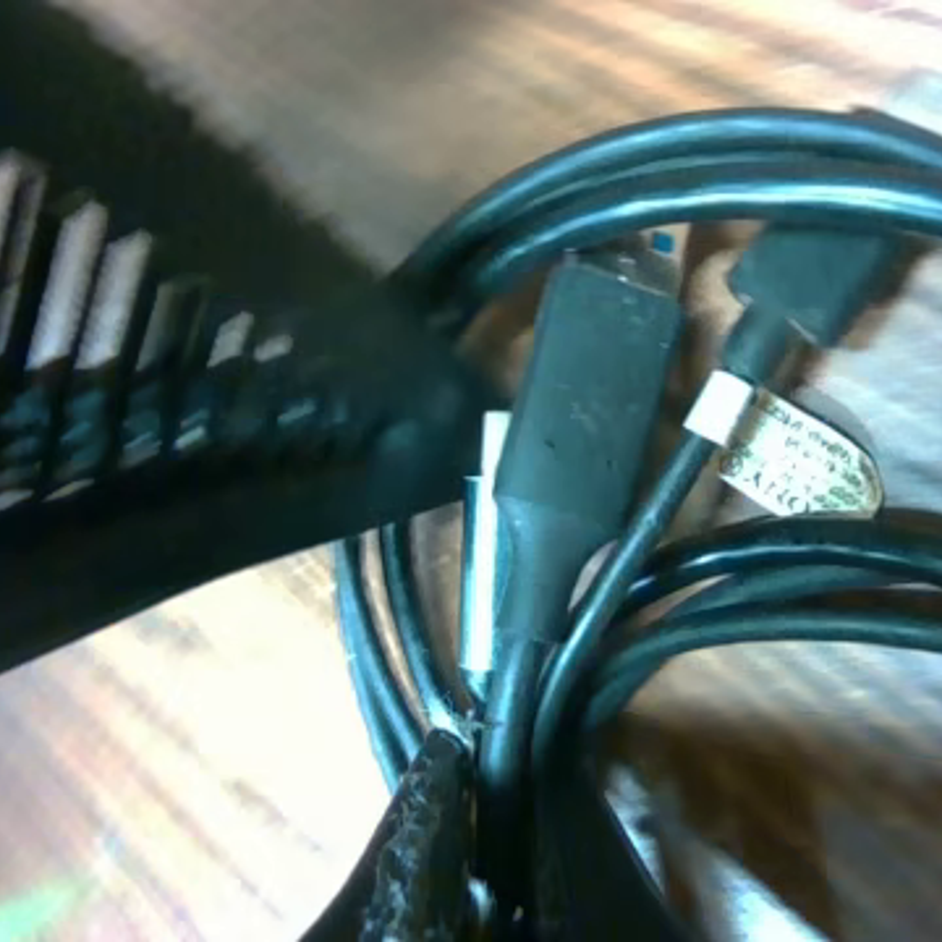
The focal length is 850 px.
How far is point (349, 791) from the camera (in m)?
0.133
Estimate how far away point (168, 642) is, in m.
0.162
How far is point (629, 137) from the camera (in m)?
0.083
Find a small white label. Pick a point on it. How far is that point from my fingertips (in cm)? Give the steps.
Where the fingertips would meet: at (524, 778), depth: about 9.5 cm
Small white label: at (791, 461), depth: about 8.4 cm
Forward = object depth - fingertip depth = 8.4 - 9.5 = -1.1 cm
Right of the fingertips: about 2.7 cm
Down from the fingertips: about -3.5 cm
Total distance = sqrt(forward^2 + right^2 + down^2) = sqrt((-1.1)^2 + 2.7^2 + (-3.5)^2) = 4.6 cm
